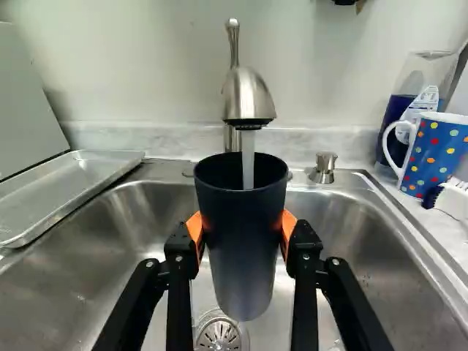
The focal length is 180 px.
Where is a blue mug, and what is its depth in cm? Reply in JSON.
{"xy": [436, 155], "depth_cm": 27.9}
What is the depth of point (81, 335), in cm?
30.1
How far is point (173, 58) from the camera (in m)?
0.403
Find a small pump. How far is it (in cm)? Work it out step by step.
Position in the image: (323, 168)
Endpoints: (320, 183), (325, 151)
Size in the image = sqrt((325 - 320)**2 + (183 - 151)**2) = 32 px
Actual size ~ 7.0 cm
Depth = focal length * actual size / size in the image = 180 * 7.0 / 32 = 39.4 cm
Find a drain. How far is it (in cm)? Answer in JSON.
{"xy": [219, 335], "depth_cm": 33.3}
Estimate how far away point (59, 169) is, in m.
0.447
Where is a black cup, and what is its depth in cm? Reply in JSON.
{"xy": [243, 248], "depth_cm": 13.4}
